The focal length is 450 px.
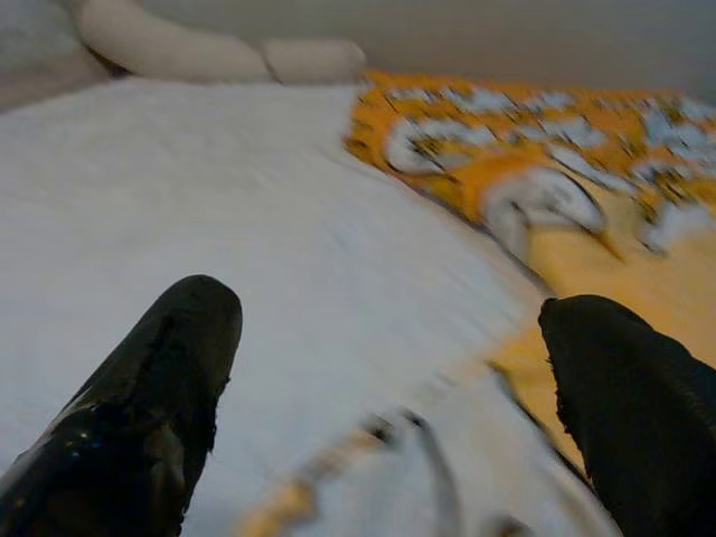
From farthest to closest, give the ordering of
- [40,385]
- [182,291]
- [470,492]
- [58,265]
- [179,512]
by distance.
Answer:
[58,265], [40,385], [470,492], [182,291], [179,512]

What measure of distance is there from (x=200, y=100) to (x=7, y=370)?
816mm

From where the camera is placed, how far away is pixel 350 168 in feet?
2.296

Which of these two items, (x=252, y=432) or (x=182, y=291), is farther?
(x=252, y=432)

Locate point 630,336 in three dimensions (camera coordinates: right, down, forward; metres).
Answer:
(0.047, 0.012, 0.077)

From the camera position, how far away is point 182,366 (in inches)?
2.74

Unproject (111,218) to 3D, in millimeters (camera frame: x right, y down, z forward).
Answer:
(-301, -57, 548)

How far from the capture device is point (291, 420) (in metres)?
0.316

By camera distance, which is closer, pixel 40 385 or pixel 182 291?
pixel 182 291

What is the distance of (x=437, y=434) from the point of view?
0.286 m

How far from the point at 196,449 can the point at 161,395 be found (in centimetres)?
1.6

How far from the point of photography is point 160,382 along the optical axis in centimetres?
6.5

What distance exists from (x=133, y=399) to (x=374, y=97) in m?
1.047

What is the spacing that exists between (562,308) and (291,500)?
0.229 m

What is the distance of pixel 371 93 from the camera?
3.492 ft

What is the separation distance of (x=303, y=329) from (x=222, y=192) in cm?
30.4

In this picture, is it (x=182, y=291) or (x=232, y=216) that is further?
(x=232, y=216)

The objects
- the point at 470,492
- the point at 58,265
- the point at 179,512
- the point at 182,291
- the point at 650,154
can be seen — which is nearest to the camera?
the point at 179,512

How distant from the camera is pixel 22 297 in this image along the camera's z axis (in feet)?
1.384

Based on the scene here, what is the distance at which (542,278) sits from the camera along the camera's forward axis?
43.0cm

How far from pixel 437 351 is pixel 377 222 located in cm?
22.4

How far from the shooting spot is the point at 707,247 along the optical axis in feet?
1.335

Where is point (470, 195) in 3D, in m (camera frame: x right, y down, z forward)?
(0.134, -0.084, 0.539)
